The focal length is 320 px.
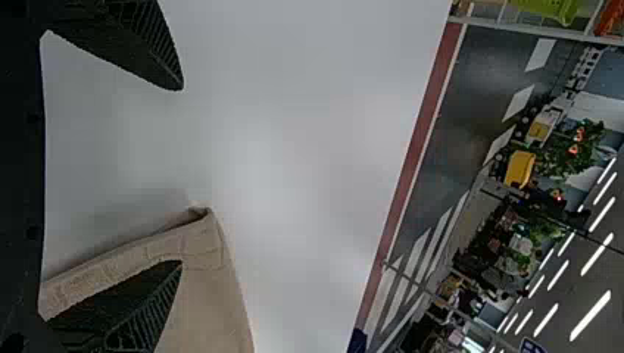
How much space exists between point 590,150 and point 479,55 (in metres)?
6.869

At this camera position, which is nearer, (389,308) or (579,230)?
(389,308)

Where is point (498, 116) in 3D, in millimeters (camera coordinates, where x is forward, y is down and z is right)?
(5307, -978, 3117)

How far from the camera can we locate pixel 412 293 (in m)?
6.355

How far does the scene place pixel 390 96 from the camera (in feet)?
1.552

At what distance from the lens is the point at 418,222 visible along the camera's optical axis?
4254 millimetres

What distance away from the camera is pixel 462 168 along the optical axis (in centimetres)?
490.4

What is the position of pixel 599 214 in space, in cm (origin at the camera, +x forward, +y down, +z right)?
(738.2, 91.0, 672.5)

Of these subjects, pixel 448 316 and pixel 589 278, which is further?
pixel 448 316

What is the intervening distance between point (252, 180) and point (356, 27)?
0.202 meters

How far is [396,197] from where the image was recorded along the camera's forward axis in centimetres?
321.1

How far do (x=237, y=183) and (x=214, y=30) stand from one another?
141 millimetres

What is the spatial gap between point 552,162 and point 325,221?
30.229 ft

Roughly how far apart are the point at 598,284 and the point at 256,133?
805.4 cm

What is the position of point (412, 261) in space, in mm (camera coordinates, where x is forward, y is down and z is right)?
(4984, 1348, 1575)

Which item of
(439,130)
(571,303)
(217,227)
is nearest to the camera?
(217,227)

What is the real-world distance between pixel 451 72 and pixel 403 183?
110.8 centimetres

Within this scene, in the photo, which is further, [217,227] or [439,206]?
[439,206]

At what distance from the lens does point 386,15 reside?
380 mm

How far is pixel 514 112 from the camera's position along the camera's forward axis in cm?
637.3

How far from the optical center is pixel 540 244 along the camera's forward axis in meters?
8.732

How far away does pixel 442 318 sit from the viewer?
8.073 m

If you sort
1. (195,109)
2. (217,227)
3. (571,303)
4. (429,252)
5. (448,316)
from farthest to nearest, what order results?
1. (448,316)
2. (571,303)
3. (429,252)
4. (217,227)
5. (195,109)
